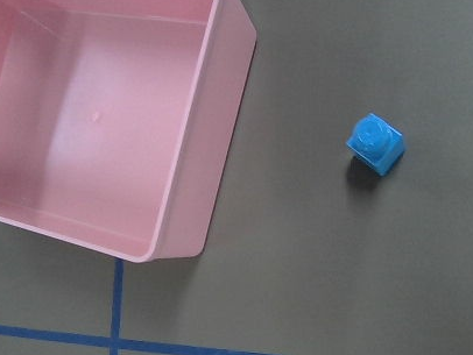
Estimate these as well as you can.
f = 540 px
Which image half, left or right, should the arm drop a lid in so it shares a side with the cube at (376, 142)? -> right
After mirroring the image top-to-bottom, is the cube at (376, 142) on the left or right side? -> right
